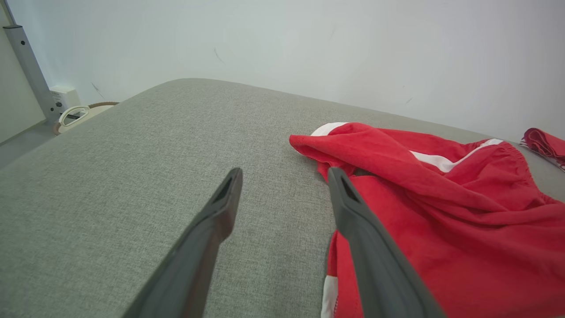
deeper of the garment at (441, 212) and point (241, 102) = point (241, 102)
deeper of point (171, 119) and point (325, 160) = point (171, 119)
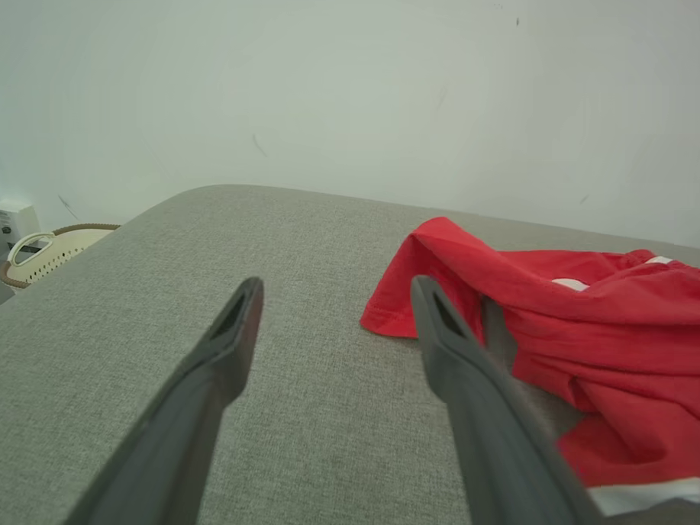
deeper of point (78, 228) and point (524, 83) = point (78, 228)
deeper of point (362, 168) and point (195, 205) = point (362, 168)
